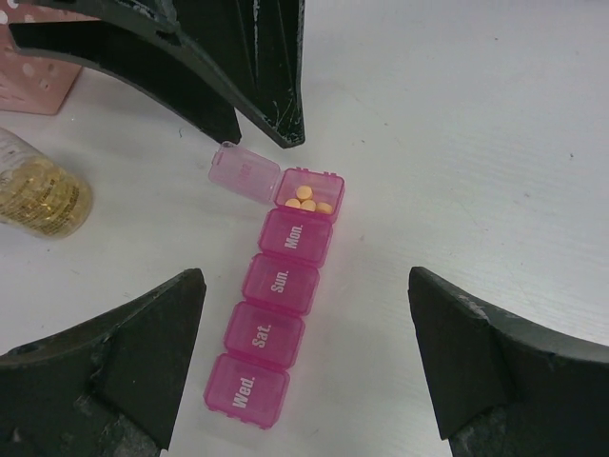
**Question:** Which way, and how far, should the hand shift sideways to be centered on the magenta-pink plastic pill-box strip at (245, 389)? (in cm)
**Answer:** 3.0 left

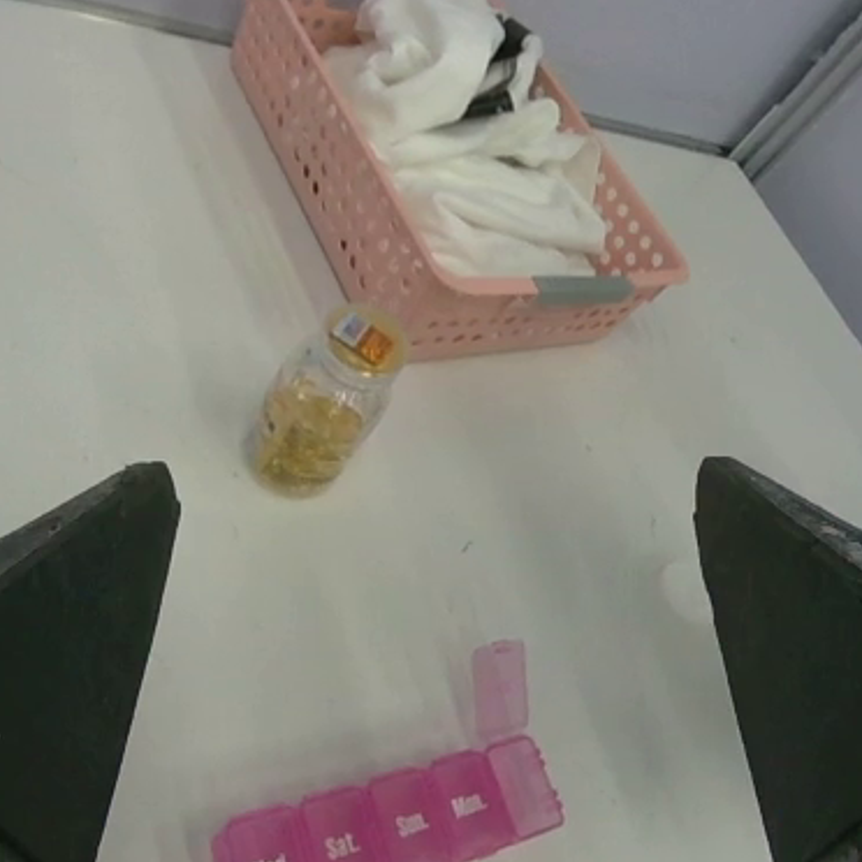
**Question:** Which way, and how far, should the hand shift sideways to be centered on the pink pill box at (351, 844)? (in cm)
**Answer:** 3.2 left

